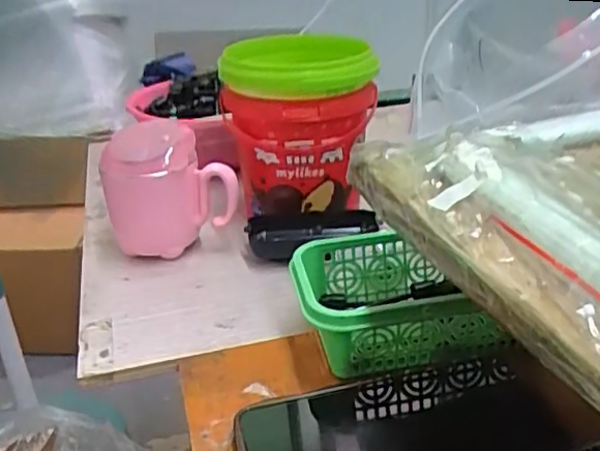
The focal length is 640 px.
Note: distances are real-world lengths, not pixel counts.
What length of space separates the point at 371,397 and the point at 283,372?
0.186 ft

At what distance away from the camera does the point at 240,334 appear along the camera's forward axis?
1.462ft

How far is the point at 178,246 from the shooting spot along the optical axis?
55.1 centimetres

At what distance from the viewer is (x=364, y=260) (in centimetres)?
44.1

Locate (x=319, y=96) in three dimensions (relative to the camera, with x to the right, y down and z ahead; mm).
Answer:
(15, -104, 518)

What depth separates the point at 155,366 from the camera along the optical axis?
16.73 inches

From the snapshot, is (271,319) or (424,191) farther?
(271,319)

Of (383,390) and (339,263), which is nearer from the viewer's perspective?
(383,390)

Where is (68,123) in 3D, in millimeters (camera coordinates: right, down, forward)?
(-554, -244, 1537)

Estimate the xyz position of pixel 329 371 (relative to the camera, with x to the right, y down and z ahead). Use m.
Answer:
(0.018, 0.091, 0.397)

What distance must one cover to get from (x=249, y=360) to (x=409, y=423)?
0.109m

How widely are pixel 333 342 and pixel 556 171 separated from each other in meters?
0.153

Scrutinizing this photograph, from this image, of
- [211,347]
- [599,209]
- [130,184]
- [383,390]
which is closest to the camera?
[599,209]

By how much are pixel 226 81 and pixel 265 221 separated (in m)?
0.121

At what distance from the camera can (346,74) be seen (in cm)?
51.7

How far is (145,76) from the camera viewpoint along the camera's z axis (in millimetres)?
895

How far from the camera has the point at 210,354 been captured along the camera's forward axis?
1.386 ft

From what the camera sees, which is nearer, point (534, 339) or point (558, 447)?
point (534, 339)

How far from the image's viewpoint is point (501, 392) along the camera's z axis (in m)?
0.405

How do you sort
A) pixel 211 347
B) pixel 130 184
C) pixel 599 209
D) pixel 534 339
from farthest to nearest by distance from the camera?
pixel 130 184 > pixel 211 347 > pixel 599 209 > pixel 534 339

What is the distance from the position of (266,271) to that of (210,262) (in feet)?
0.172

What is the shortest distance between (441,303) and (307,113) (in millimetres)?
203

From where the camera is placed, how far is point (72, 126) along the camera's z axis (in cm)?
156.3
